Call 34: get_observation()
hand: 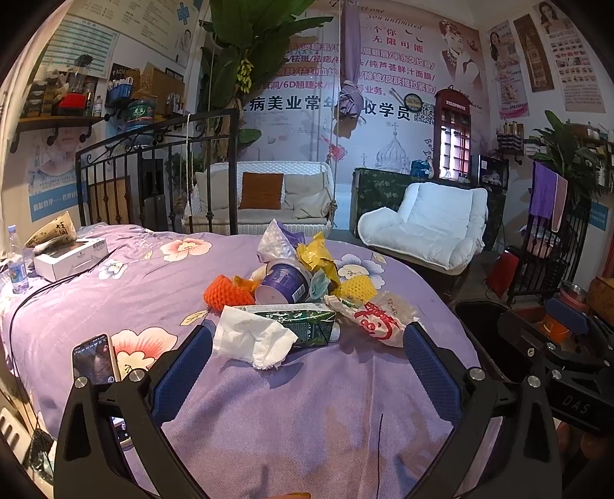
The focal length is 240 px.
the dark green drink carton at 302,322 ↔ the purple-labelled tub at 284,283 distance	9.3 centimetres.
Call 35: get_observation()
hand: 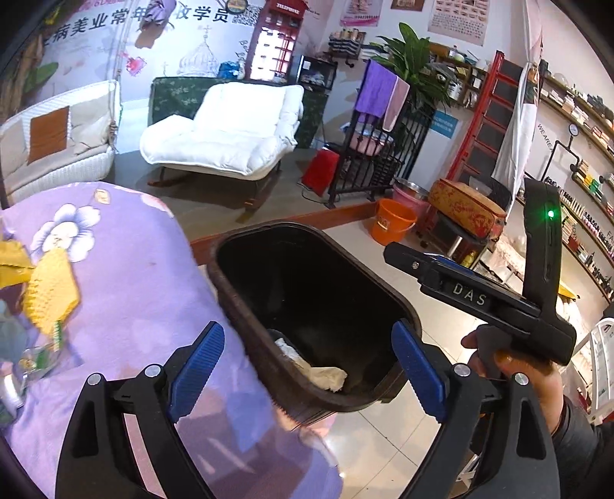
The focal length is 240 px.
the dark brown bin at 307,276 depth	43.9 centimetres.
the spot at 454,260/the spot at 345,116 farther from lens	The spot at 345,116.
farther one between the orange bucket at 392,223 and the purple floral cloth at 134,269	The orange bucket.
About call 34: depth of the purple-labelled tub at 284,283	34.0 centimetres.
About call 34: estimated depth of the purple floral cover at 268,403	19.4 centimetres.
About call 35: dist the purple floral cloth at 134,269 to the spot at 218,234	88.8 centimetres.
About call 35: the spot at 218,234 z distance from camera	103.8 centimetres.
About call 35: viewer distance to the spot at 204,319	18.3 centimetres.
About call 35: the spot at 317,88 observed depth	223.9 centimetres.
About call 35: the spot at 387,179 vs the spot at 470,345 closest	The spot at 470,345.
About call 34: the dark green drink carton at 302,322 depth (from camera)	25.9 centimetres.
